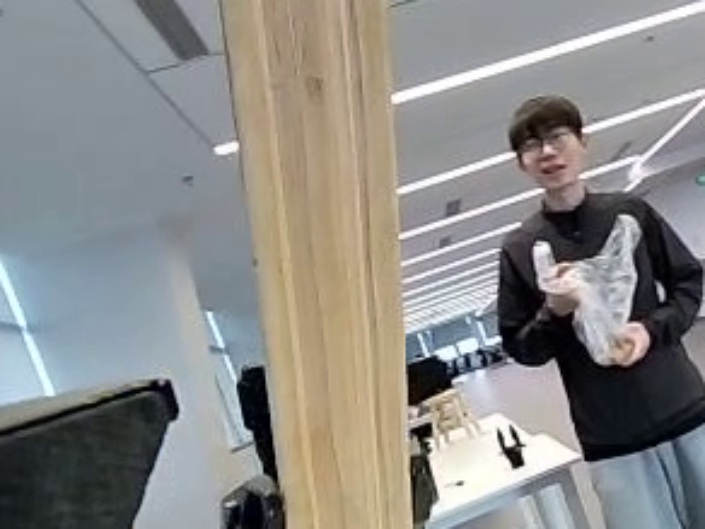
> What depth would a depth sensor at the camera report for the surface at 56,416?
approximately 8.2 cm
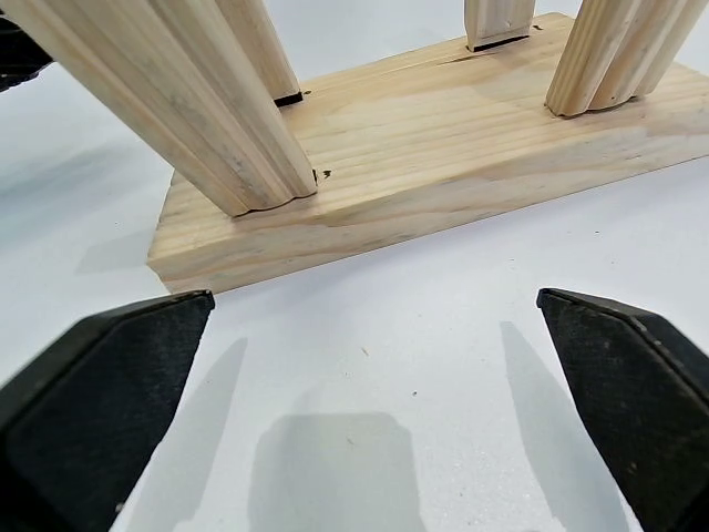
> What depth would a depth sensor at the camera report for the surface at 534,279?
approximately 12.3 cm
